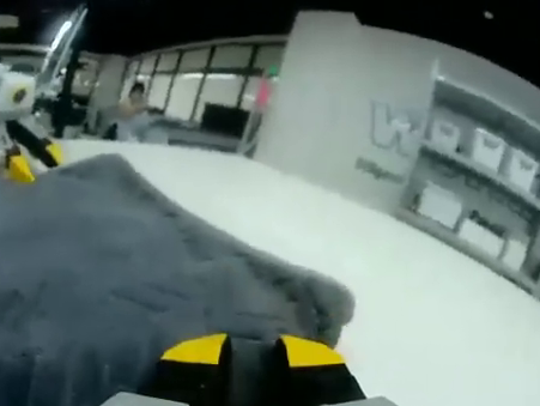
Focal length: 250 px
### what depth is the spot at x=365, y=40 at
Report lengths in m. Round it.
2.25 meters.

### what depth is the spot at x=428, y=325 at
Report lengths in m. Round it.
0.20 meters.

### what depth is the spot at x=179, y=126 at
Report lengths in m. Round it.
2.33 meters.

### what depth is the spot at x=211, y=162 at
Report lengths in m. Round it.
0.73 meters.

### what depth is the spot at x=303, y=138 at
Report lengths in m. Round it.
2.70 meters.

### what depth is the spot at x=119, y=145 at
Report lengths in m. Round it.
0.61 meters.

